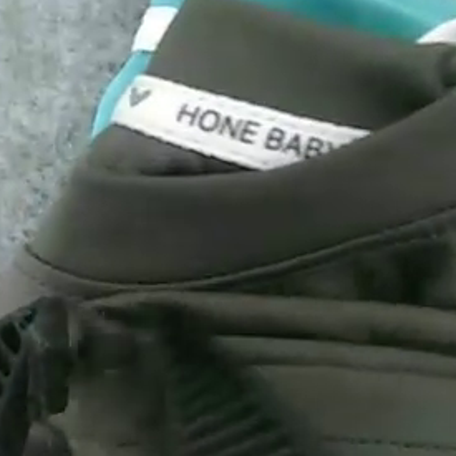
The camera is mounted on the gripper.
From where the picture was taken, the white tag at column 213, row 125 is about 11.6 cm away.
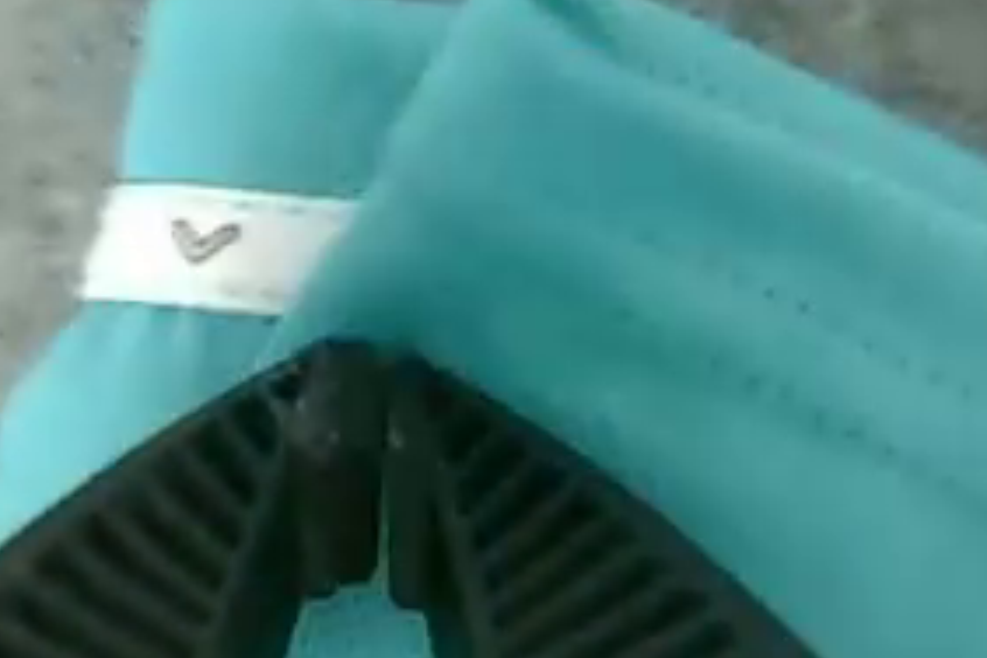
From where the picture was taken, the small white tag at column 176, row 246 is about 13.8 cm away.
